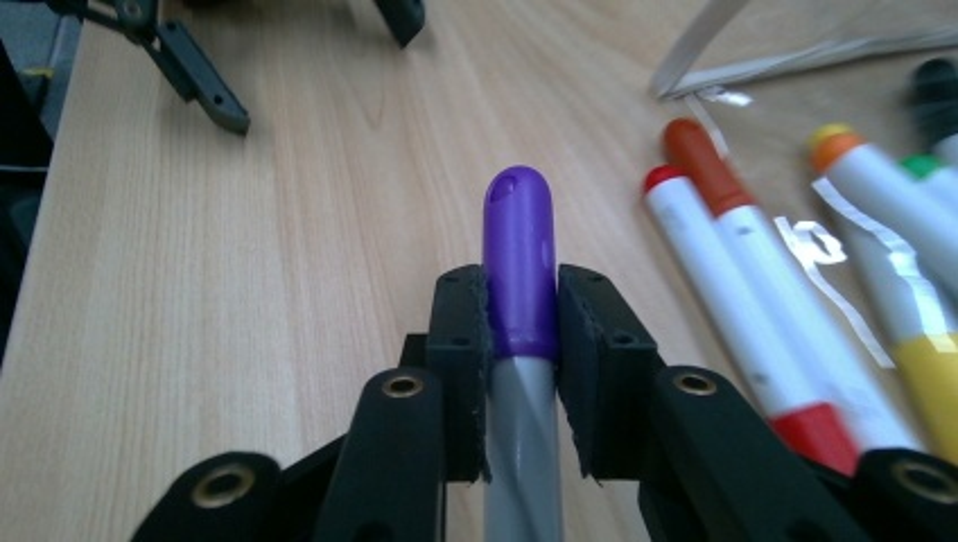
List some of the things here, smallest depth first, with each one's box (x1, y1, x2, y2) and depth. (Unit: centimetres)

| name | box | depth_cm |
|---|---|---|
| red marker | [644, 167, 859, 474] | 12.8 |
| yellow marker | [813, 181, 958, 465] | 13.9 |
| orange marker | [664, 120, 924, 449] | 14.3 |
| orange marker | [811, 124, 958, 296] | 15.0 |

